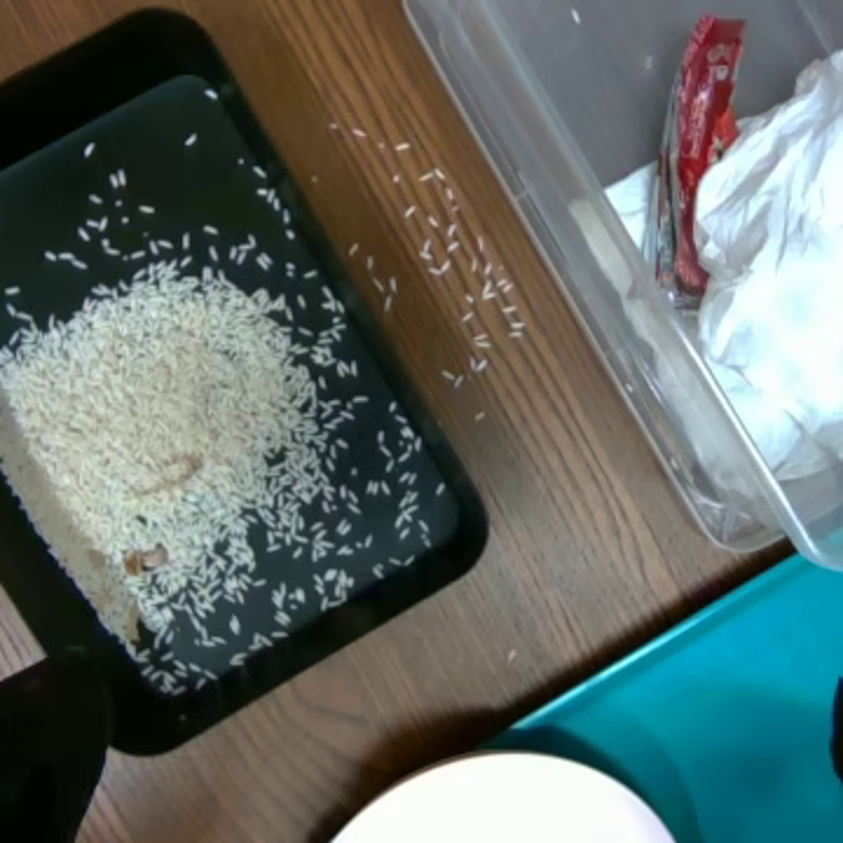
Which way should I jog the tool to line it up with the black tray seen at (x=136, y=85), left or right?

left

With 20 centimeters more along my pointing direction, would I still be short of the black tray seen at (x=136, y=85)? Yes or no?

yes

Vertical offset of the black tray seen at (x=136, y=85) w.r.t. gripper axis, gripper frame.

6.0 centimeters up

